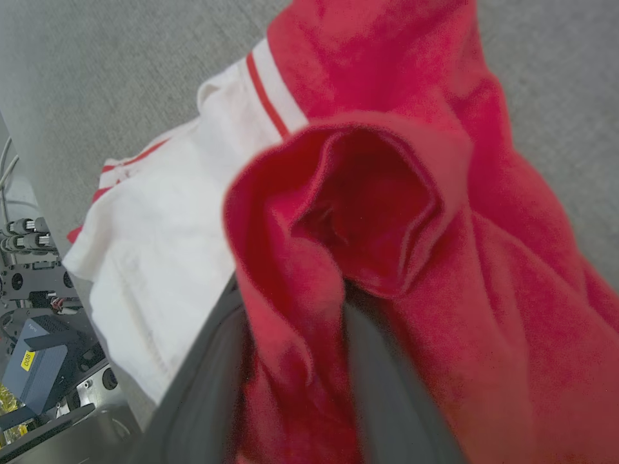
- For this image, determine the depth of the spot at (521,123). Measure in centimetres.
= 9.7
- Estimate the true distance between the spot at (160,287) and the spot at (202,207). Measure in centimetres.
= 3.5
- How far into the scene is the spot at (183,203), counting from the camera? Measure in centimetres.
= 12.1
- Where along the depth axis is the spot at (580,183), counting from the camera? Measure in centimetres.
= 9.2
